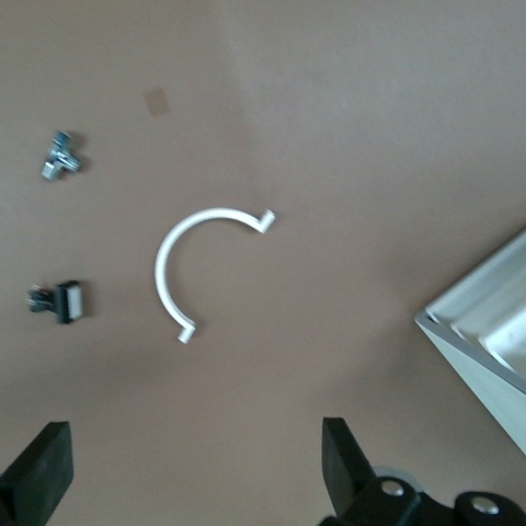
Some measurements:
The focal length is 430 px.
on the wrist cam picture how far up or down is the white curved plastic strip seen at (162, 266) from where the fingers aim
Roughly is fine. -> The white curved plastic strip seen at (162, 266) is 3 centimetres up.
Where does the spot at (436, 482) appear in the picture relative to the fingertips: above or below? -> The spot at (436, 482) appears below the fingertips in the picture.
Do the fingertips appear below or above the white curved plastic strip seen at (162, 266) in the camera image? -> The fingertips appear below the white curved plastic strip seen at (162, 266) in the camera image.
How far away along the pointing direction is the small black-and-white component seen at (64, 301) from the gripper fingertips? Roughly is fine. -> 36 centimetres.
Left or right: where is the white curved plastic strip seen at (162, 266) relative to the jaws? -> The white curved plastic strip seen at (162, 266)? left.
